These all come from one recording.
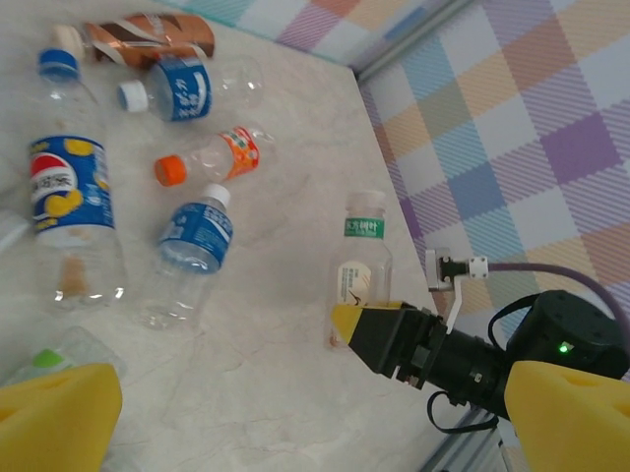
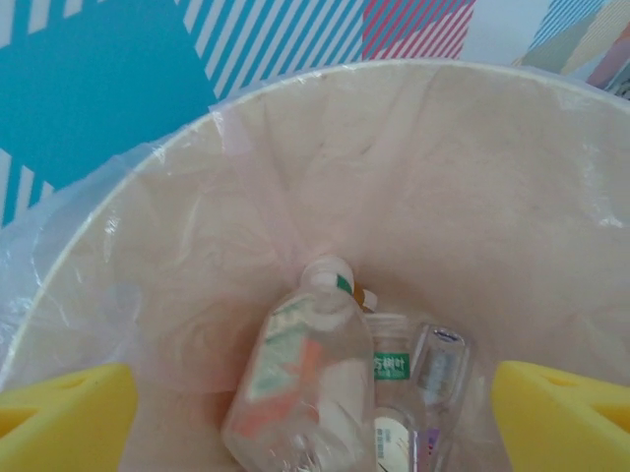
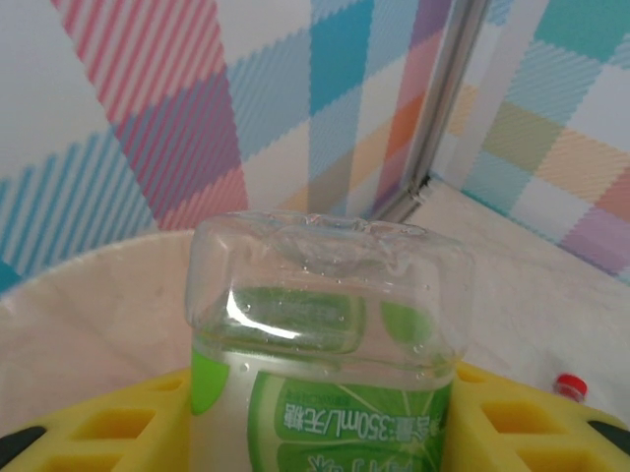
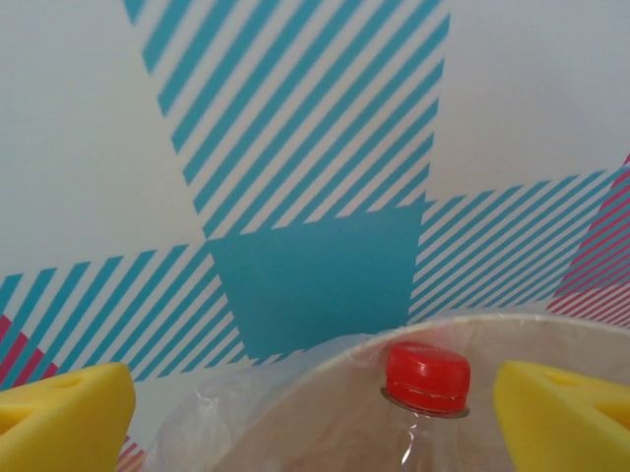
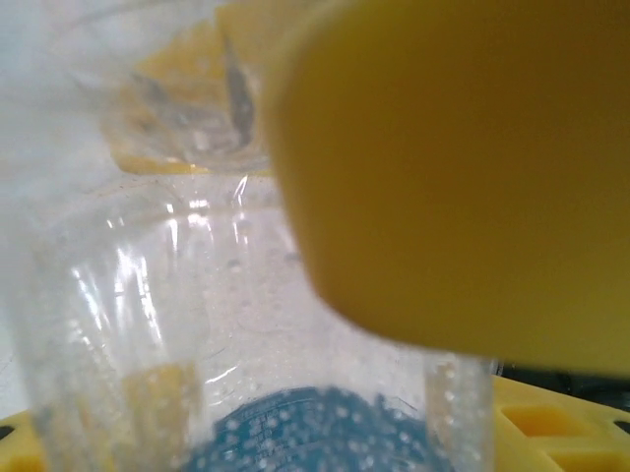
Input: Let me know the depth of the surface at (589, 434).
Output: 6.0 centimeters
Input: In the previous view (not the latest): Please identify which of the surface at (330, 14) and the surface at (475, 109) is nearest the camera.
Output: the surface at (330, 14)
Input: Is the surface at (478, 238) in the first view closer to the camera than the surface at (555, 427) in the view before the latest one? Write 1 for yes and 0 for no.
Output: 0
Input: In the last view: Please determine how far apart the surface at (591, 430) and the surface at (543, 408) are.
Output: 0.9 centimeters
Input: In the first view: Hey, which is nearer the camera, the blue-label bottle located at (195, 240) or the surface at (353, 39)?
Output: the blue-label bottle located at (195, 240)
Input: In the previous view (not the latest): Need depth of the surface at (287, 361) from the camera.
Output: 20.7 centimeters
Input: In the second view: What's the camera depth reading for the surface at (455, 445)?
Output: 33.8 centimeters
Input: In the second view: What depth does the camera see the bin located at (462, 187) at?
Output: 20.8 centimeters
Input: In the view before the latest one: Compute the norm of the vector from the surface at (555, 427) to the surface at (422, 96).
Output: 9.7 centimeters
